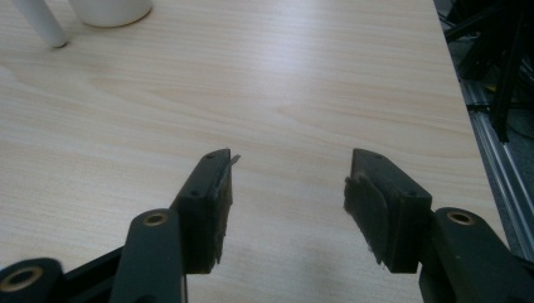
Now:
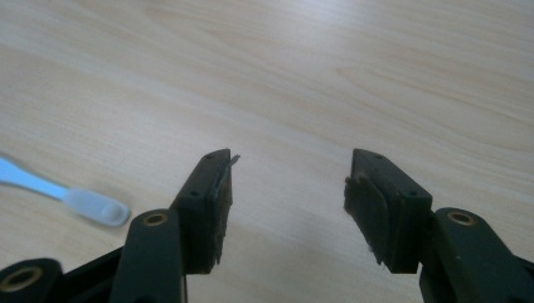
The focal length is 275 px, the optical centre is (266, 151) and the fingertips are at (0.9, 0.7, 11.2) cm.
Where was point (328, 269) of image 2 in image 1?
out of view
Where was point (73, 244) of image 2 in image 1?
out of view
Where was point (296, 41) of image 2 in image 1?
[236, 89]
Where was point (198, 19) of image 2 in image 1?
[141, 82]
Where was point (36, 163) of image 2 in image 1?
out of view
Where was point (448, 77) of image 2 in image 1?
[382, 102]
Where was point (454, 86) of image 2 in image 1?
[388, 109]
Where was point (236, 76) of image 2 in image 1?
[178, 128]
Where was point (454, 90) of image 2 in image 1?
[389, 112]
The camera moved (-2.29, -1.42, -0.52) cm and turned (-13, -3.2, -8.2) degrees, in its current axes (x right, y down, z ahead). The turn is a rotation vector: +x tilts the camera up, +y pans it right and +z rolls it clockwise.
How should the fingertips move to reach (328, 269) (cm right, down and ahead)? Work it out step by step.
Match in image 1: out of view, so can't triangulate
Estimated depth ≈ 13.5 cm
Right of the camera = (x - centre x) · depth / focal length = (328 - 266) · 13.5 / 275 = 3.0 cm
Down from the camera = (y - centre y) · depth / focal length = (269 - 151) · 13.5 / 275 = 5.8 cm
Offset = (right, down, depth) - fingertips = (3.0, 5.8, 13.5) - (0.9, 0.7, 11.2) = (2.1, 5.1, 2.3) cm
If I closed now, would that point be between the fingertips? no
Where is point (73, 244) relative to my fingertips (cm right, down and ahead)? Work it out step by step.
Match in image 1: out of view, so can't triangulate
Estimated depth ≈ 13.9 cm
Right of the camera ≈ -9.9 cm
Down from the camera ≈ 4.8 cm
Offset = (right, down, depth) - fingertips = (-9.9, 4.8, 13.9) - (0.9, 0.7, 11.2) = (-10.8, 4.1, 2.7) cm
If I closed now, would that point be between the fingertips? no
